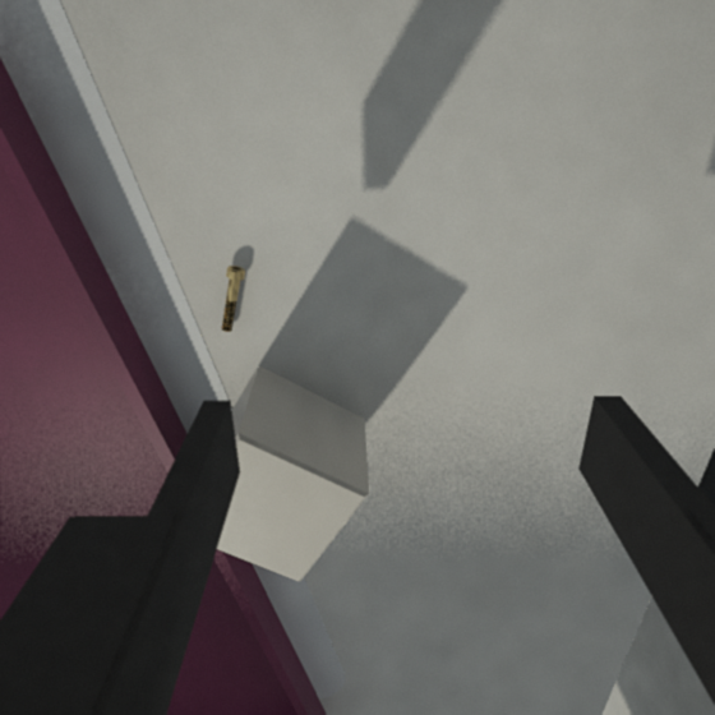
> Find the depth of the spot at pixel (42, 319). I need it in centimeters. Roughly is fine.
approx. 14 centimeters
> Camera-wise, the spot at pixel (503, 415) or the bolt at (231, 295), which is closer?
the bolt at (231, 295)
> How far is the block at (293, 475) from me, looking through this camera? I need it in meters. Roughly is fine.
approx. 0.13 meters
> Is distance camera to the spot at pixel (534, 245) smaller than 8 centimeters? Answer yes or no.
no
